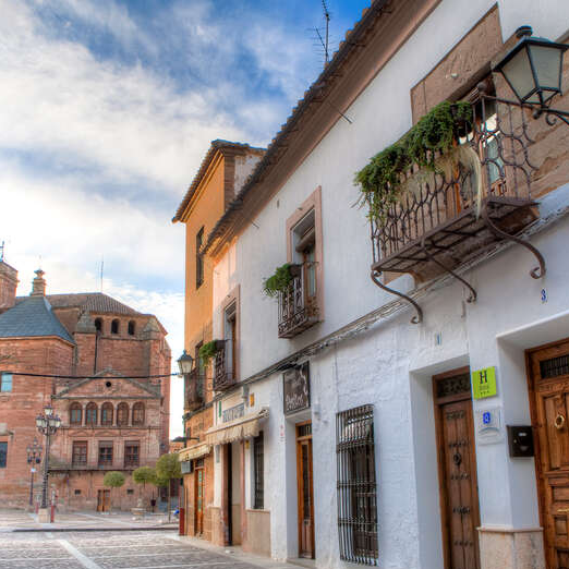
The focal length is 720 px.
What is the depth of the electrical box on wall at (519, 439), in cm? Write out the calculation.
Endpoints: (520, 425), (520, 458)
Actual span ~ 30.3 cm
Apparent span = 458 - 425 = 33 px
Depth = focal length * actual span / apparent span = 720 * 30.3 / 33 = 661.1 cm
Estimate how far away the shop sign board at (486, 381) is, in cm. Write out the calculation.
Endpoints: (485, 367), (484, 399)
Actual span ~ 30.8 cm
Apparent span = sqrt((485 - 484)**2 + (399 - 367)**2) = 32 px
Depth = focal length * actual span / apparent span = 720 * 30.8 / 32 = 693.0 cm
